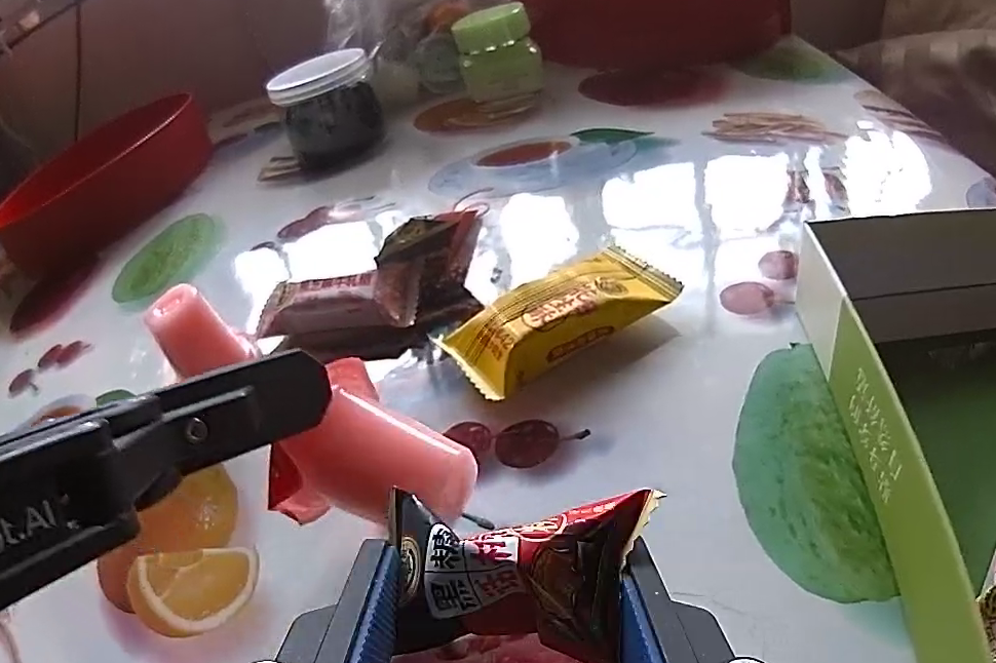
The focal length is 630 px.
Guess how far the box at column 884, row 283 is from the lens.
approximately 19.1 centimetres

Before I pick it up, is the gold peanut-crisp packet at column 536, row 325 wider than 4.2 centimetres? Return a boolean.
false

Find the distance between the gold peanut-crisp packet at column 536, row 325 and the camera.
approximately 19.8 centimetres

